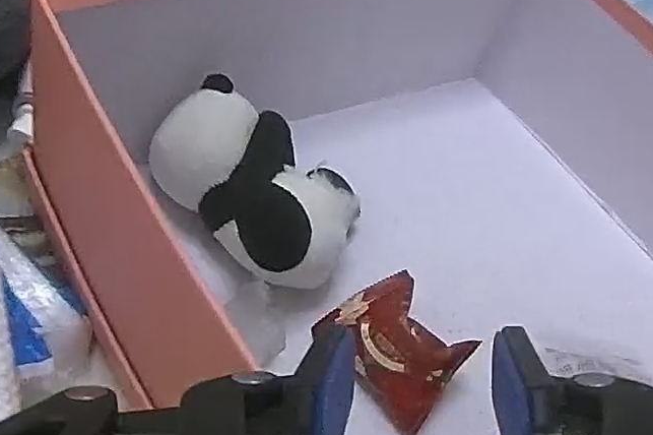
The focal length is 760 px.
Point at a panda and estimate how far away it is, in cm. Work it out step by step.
Pixel: (220, 156)
Endpoints: (174, 108), (335, 261)
Apparent span = sqrt((335 - 174)**2 + (261 - 108)**2) = 222 px
True span ~ 10.3 cm
Depth = focal length * true span / apparent span = 760 * 10.3 / 222 = 35.3 cm
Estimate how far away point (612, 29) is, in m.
0.43
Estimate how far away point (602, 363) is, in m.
0.39
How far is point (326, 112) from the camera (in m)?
0.45
